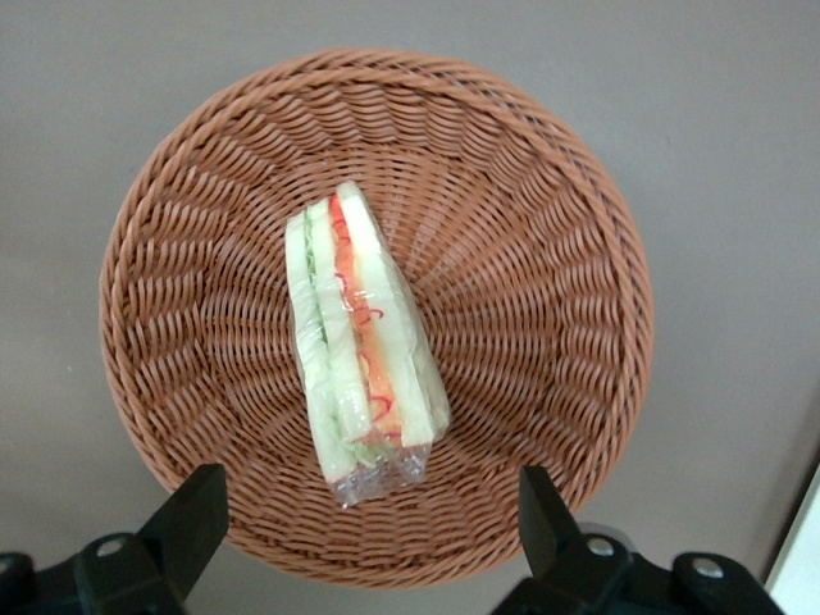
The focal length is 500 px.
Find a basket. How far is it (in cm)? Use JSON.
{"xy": [538, 294], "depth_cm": 29.5}
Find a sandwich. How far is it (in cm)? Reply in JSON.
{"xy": [363, 347], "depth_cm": 21.2}
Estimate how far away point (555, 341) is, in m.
0.299
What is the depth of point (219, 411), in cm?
31.5
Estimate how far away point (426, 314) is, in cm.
29.8
